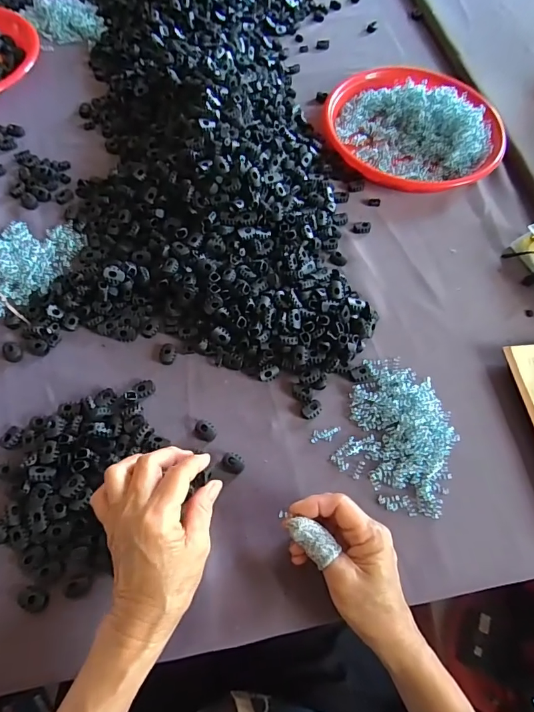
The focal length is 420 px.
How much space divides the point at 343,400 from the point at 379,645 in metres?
0.210

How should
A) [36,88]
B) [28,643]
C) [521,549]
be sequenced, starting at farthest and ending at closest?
[36,88]
[521,549]
[28,643]

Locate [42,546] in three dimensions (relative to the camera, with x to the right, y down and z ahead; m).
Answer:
(-0.192, 0.163, 0.357)

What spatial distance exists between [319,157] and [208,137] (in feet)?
0.577

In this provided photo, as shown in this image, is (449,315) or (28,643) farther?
(449,315)

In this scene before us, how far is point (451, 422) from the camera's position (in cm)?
42.6

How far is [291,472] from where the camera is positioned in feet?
1.311

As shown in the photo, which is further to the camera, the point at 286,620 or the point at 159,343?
the point at 159,343

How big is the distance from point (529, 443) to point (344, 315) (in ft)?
0.739

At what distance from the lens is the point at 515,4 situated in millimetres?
827

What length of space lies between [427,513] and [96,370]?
35.6cm

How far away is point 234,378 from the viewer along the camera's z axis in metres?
0.440

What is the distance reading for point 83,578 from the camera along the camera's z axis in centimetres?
34.6

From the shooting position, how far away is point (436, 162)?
0.599 metres

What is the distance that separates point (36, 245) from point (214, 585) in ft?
1.405

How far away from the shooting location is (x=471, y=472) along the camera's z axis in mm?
402

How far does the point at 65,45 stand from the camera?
699 millimetres

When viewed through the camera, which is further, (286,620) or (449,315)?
(449,315)

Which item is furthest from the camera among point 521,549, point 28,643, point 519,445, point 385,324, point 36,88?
point 36,88

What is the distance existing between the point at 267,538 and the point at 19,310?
358mm

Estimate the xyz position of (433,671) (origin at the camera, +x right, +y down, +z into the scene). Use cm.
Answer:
(11.7, 22.3, 29.4)

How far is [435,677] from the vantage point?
29.2 centimetres

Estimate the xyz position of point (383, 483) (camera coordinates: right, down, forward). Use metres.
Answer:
(0.111, 0.121, 0.395)
